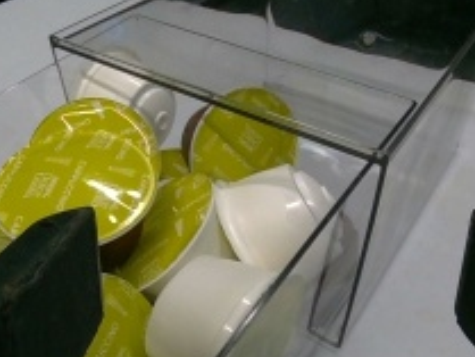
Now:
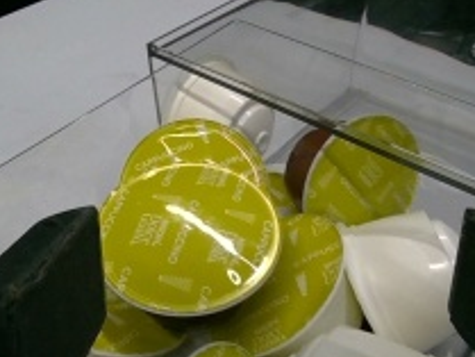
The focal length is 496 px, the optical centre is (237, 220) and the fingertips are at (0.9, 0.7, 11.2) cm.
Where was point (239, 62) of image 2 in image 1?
[141, 52]
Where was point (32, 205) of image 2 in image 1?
out of view
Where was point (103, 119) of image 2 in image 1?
[12, 103]
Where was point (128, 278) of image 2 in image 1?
[20, 224]
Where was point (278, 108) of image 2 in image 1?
[175, 88]
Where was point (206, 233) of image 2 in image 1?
[90, 185]
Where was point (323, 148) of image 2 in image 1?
[203, 117]
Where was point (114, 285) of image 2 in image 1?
[8, 230]
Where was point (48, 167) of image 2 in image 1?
out of view
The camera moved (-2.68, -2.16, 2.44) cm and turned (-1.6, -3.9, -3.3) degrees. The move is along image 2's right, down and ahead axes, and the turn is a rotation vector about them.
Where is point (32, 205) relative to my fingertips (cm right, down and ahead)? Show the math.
Match in image 1: out of view, so can't triangulate
Estimated depth: about 17.4 cm
Right of the camera = (x - centre x) * depth / focal length = (32 - 237) * 17.4 / 496 = -7.2 cm
Down from the camera = (y - centre y) * depth / focal length = (205 - 220) * 17.4 / 496 = -0.5 cm
Offset = (right, down, depth) - fingertips = (-7.2, -0.5, 17.4) - (0.9, 0.7, 11.2) = (-8.1, -1.2, 6.2) cm
If I closed now, would that point be between the fingertips? no
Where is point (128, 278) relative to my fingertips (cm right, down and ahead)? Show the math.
Match in image 1: (20, 224)
Lens distortion: small
Corrected for the turn = (20, 224) rotated by (1.6, 3.9, 3.3) degrees = (60, 199)
Shift in y = 199 - 278 = -79 px
Pixels from centre = 199 - 220 = -21 px
Depth = (focal length * move down - pixels from centre * move ahead) / shift = (496 * (-2.16) - (-21) * 2.44) / (-79) = (-1071.36 - (-51.24)) / (-79) = -1020.12 / (-79) = 12.9 cm
Right of the camera = (x - centre x) * depth / focal length = (128 - 237) * 12.9 / 496 = -2.8 cm
Down from the camera = (y - centre y) * depth / focal length = (278 - 220) * 12.9 / 496 = 1.5 cm
Offset = (right, down, depth) - fingertips = (-2.8, 1.5, 12.9) - (0.9, 0.7, 11.2) = (-3.7, 0.8, 1.7) cm
If I closed now, would that point be between the fingertips? maybe
